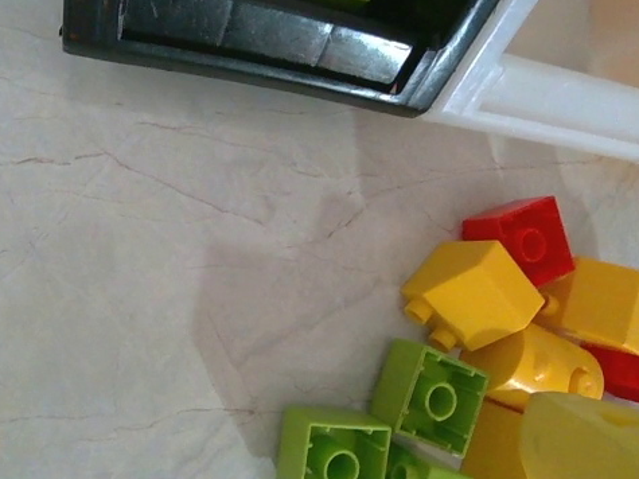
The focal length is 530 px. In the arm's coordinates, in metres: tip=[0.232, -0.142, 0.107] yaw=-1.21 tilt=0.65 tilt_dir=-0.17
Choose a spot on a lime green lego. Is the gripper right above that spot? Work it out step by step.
Lime green lego: at (331, 463)
Spot straight below the gripper: (156, 351)
Gap right in the picture ≈ 0.057 m
Gap up in the picture ≈ -0.040 m
Picture right, in the arm's axes = (cos(yaw), sin(yaw)) = (cos(-1.21), sin(-1.21)) = (0.353, -0.936)
Picture up, in the arm's axes = (-sin(yaw), cos(yaw)) = (0.936, 0.353)
Move = gap right × picture right + gap up × picture up = 0.057 × (0.353, -0.936) + (-0.040) × (0.936, 0.353) = (-0.017, -0.067) m
Goal = tip + move = (0.232, -0.142) + (-0.017, -0.067) = (0.215, -0.209) m
Length of the move = √((-0.017)² + (-0.067)²) = 0.069 m
Lined up (within 0.02 m)? 0.069 ≥ 0.02, so no
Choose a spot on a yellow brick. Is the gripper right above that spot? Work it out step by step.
Yellow brick: at (468, 291)
Spot straight below the gripper: (156, 351)
Gap right in the picture ≈ 0.106 m
Gap up in the picture ≈ 0.019 m
Picture right, in the arm's axes = (cos(yaw), sin(yaw)) = (cos(-1.21), sin(-1.21)) = (0.353, -0.936)
Picture up, in the arm's axes = (-sin(yaw), cos(yaw)) = (0.936, 0.353)
Move = gap right × picture right + gap up × picture up = 0.106 × (0.353, -0.936) + 0.019 × (0.936, 0.353) = (0.055, -0.093) m
Goal = tip + move = (0.232, -0.142) + (0.055, -0.093) = (0.287, -0.235) m
Length of the move = √(0.055² + (-0.093)²) = 0.108 m
Lined up (within 0.02 m)? 0.108 ≥ 0.02, so no
